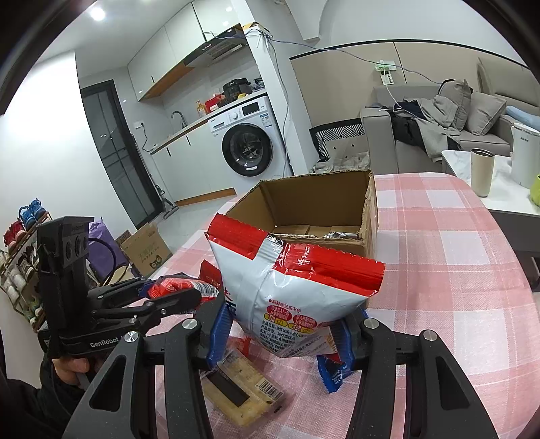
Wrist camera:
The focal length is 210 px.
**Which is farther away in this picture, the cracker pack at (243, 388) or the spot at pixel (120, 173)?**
the spot at pixel (120, 173)

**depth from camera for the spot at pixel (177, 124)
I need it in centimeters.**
around 280.5 cm

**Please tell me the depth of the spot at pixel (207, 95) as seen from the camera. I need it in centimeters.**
around 236.0 cm

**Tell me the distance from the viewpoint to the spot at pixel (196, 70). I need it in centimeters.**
around 213.6 cm

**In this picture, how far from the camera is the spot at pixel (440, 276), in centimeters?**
around 23.6 cm

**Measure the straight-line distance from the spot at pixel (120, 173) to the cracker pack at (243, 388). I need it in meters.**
around 3.229 m

